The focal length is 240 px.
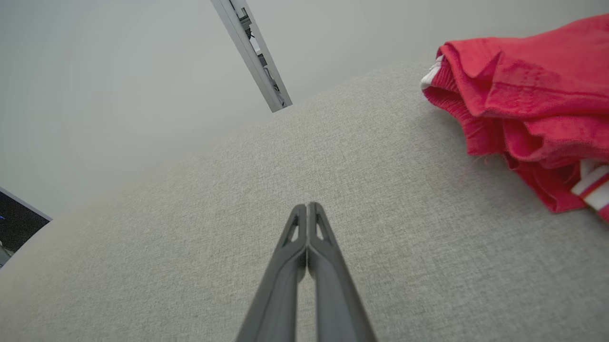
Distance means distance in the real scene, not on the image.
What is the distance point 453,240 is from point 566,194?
64 millimetres

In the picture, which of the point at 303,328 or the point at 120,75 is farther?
the point at 120,75

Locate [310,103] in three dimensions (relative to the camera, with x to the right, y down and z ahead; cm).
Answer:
(1.1, -10.1, 35.3)

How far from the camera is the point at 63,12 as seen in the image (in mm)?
486

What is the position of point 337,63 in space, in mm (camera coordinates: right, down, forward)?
(87, -273, 600)

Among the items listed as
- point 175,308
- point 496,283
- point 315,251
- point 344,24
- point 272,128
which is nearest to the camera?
point 315,251

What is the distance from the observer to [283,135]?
0.304 meters

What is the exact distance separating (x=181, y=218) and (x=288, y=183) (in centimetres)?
12.7

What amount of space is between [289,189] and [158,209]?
18.3cm

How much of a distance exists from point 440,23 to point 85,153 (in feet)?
3.431

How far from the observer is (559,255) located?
4.29 inches

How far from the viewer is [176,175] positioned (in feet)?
1.123

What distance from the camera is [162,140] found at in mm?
695

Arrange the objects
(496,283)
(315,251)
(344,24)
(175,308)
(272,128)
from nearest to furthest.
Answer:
1. (315,251)
2. (496,283)
3. (175,308)
4. (272,128)
5. (344,24)

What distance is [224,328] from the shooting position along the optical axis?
0.499 ft

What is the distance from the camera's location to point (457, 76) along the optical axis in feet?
0.464

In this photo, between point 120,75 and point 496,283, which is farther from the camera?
point 120,75

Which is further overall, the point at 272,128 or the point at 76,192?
the point at 76,192

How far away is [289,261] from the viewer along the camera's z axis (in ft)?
0.236

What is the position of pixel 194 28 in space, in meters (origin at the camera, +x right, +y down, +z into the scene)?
(-0.249, -0.325, 0.531)

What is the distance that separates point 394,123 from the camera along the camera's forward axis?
0.768 ft

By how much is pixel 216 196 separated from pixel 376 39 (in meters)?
0.535

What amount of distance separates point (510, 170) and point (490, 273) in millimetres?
75
